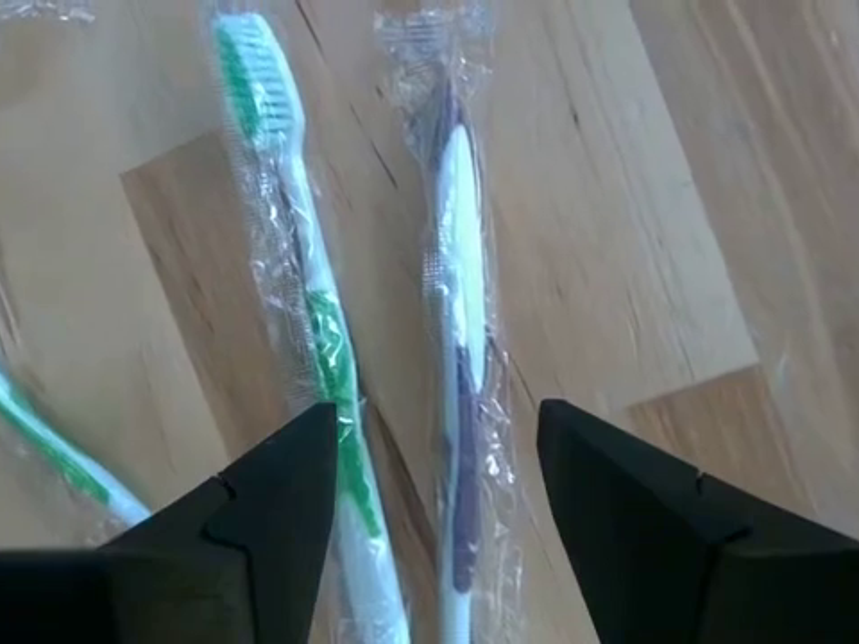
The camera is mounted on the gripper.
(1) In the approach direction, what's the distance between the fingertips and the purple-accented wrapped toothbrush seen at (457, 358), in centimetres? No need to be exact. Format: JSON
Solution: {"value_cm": 3}
